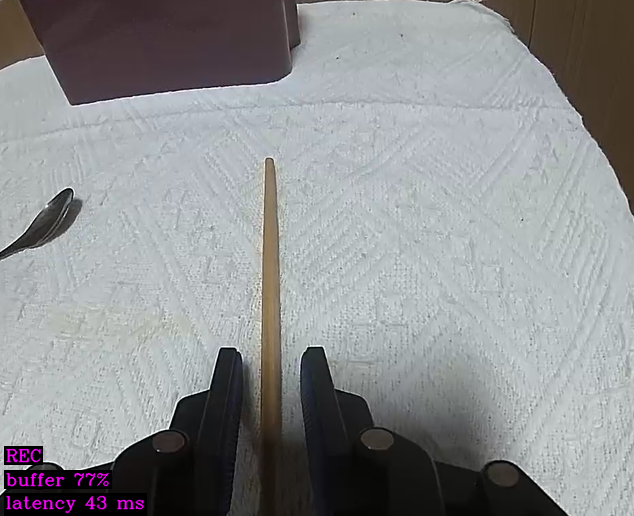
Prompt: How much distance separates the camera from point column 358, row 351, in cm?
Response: Approx. 13.2 cm.

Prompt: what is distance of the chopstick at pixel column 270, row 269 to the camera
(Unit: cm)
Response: Approx. 15.5 cm.

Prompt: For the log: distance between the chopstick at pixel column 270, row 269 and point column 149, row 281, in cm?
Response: Approx. 4.9 cm.

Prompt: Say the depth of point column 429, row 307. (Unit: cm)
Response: Approx. 14.0 cm.

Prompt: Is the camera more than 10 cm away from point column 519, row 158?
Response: Yes.

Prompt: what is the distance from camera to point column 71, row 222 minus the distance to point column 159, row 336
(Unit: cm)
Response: Approx. 4.1 cm.

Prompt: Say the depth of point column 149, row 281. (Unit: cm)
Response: Approx. 15.5 cm.

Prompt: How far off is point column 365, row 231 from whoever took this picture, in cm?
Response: Approx. 16.3 cm.

